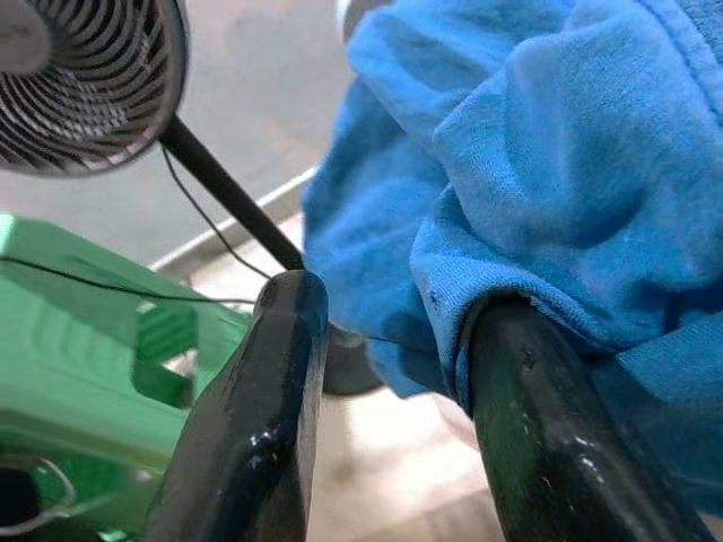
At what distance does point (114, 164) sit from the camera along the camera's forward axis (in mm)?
480

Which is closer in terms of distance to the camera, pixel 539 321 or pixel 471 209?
pixel 539 321

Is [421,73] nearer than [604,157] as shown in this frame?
No

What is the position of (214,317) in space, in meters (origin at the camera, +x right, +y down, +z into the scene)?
(-0.292, 0.085, 0.887)

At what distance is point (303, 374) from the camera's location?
6.7 cm

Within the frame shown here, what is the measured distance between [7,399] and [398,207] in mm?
595

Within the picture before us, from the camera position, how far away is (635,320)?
0.082 meters

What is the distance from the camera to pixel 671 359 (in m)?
0.080

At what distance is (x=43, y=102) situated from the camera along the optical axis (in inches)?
17.45

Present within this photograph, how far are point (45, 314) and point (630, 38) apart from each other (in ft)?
2.296

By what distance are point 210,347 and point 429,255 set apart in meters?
0.816

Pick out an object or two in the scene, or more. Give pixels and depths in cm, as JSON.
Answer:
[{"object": "fan", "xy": [79, 79], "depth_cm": 43.4}]

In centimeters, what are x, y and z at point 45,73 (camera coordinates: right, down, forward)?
(-30.1, -19.0, 42.8)

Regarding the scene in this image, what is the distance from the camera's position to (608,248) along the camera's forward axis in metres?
0.084

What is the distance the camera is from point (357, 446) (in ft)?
2.549

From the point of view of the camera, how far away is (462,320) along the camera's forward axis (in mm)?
82

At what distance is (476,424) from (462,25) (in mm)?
115

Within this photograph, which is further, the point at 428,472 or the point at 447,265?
the point at 428,472
